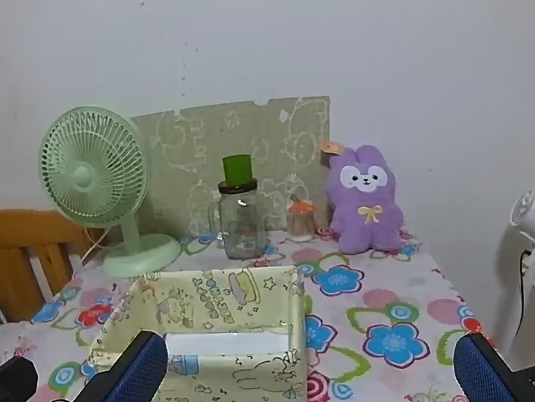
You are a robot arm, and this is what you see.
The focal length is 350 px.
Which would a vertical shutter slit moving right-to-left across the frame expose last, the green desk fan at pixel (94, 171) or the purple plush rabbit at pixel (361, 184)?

The green desk fan.

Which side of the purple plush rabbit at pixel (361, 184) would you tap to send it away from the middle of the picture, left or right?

Left.

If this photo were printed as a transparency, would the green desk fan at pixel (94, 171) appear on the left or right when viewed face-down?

Right.

